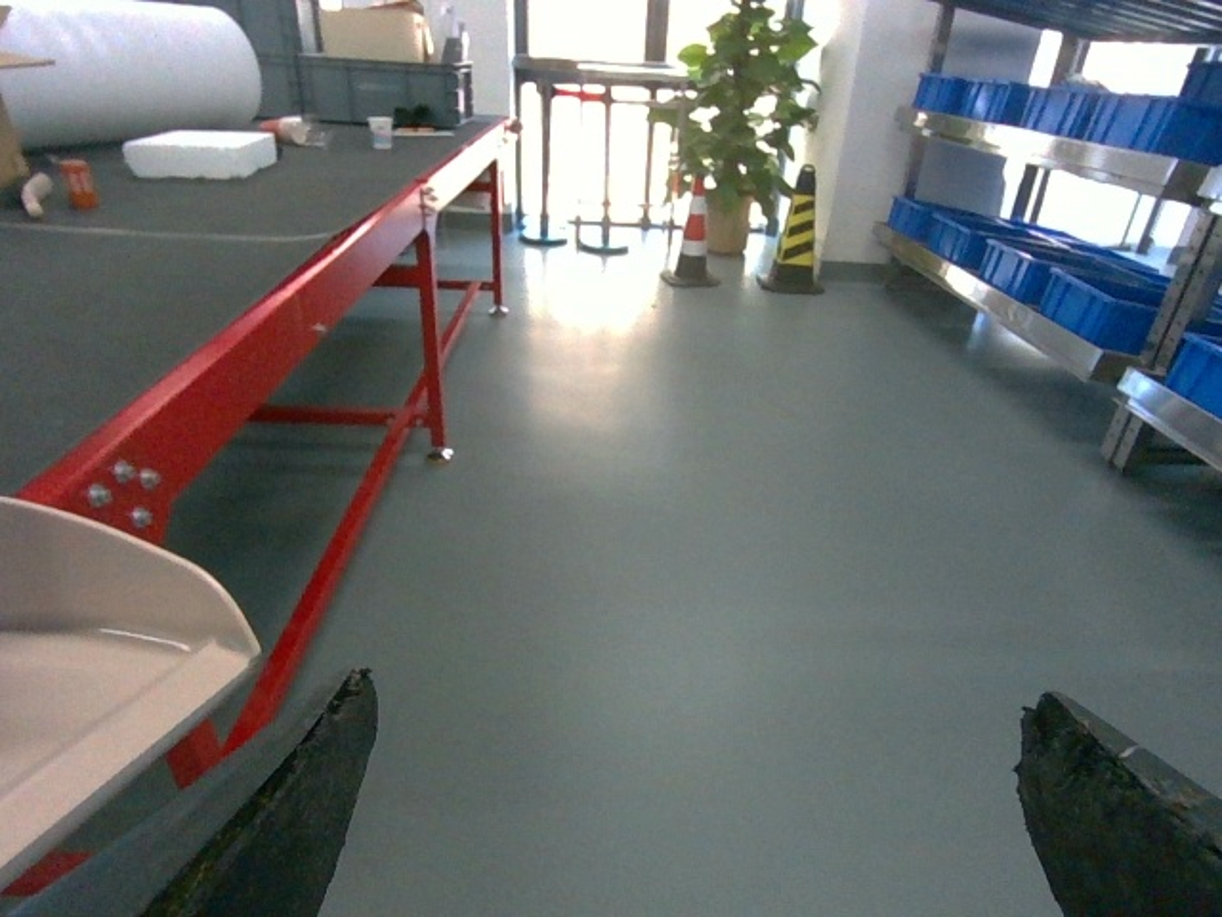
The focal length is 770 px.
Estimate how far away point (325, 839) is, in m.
0.091
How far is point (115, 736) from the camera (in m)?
0.245
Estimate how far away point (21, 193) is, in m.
1.405
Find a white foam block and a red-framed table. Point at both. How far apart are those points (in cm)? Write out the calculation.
White foam block: pixel (197, 153), depth ≈ 170.2 cm
Red-framed table: pixel (287, 325), depth ≈ 104.7 cm
Gap across the image ≈ 71.8 cm
Depth gap = 170.2 − 104.7 = 65.5 cm
Straight-line distance = √(gap across the image² + depth gap²) = √(71.8² + 65.5²) = 97.2 cm
